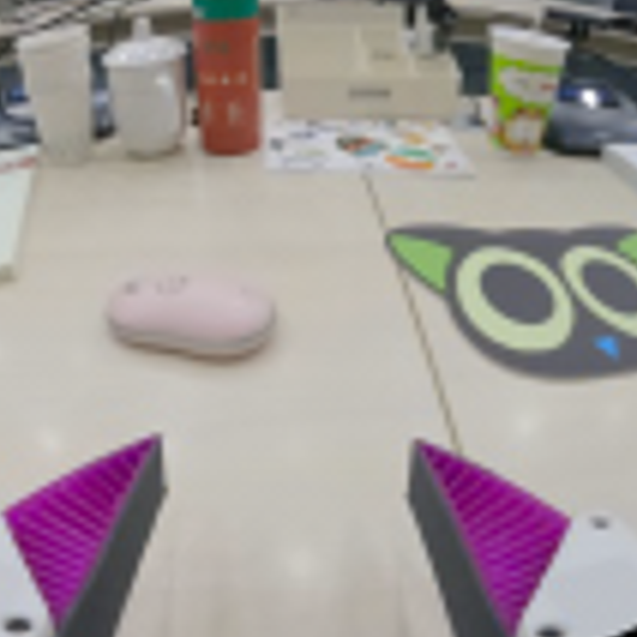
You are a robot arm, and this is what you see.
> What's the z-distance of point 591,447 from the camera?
257 millimeters
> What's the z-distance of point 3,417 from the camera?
258 millimeters
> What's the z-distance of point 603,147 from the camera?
543 millimeters
